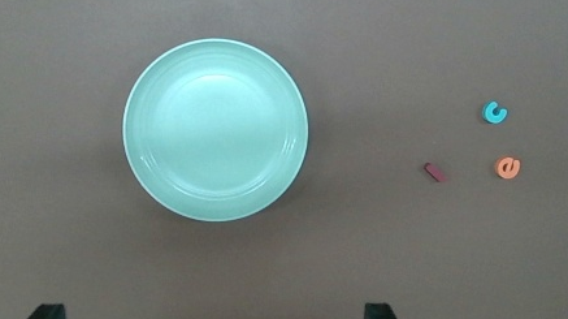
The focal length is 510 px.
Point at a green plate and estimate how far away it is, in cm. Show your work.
Position in the image: (213, 119)
Edges: (124, 130), (307, 130)
Span in pixels = 307 − 124 = 183 px
Actual span ≈ 19.7 cm
Distance = focal length × actual span ÷ span in pixels = 510 × 19.7 ÷ 183 = 54.9 cm
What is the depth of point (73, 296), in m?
0.587
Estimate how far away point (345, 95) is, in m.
0.564
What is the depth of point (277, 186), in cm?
55.3
